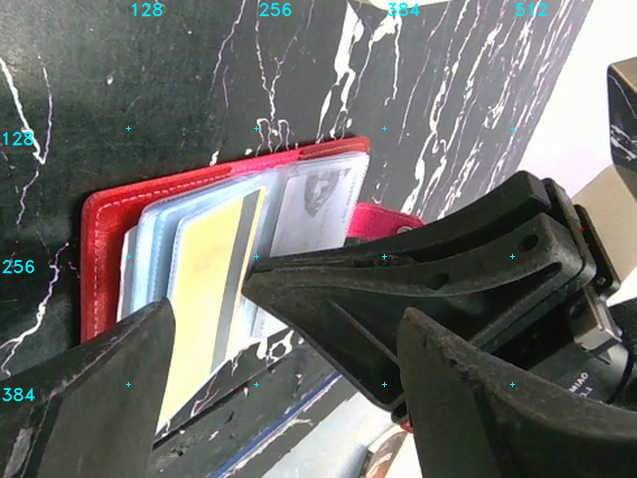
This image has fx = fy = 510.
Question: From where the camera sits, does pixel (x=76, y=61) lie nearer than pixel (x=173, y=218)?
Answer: yes

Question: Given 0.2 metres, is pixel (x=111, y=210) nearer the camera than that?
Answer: yes

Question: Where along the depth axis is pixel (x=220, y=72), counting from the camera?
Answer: It's 0.158 metres away.

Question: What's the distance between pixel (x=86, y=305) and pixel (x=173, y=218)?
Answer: 0.038 metres

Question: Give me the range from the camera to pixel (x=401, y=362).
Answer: Looks like 0.139 metres.

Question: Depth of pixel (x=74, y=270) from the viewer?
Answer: Roughly 0.144 metres from the viewpoint.

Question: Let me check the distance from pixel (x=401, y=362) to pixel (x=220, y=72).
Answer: Roughly 0.102 metres in a straight line.

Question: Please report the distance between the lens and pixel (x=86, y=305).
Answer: The camera is 0.150 metres from pixel (x=86, y=305).

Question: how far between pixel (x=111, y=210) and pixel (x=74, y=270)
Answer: That's roughly 0.021 metres.

